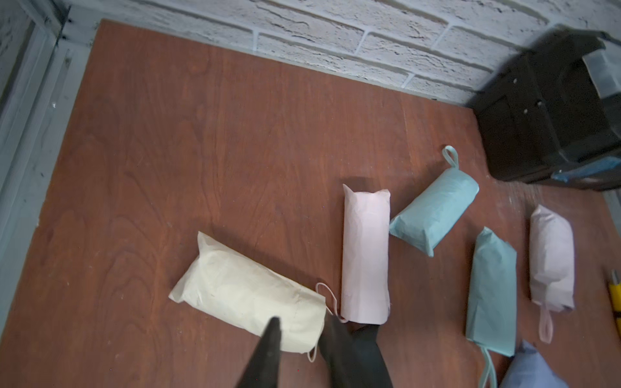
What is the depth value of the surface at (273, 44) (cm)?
The distance between the lens and the surface at (273, 44) is 38.9 cm.

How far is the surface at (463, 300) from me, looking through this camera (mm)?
The camera sees the surface at (463, 300) at a depth of 364 mm.

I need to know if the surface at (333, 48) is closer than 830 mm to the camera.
yep

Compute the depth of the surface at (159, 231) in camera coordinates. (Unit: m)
The surface at (159, 231) appears at a camera distance of 0.269 m.

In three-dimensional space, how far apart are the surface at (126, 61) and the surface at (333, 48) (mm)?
The vector from the surface at (126, 61) to the surface at (333, 48) has a length of 328 mm.

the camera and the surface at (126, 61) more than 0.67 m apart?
nope

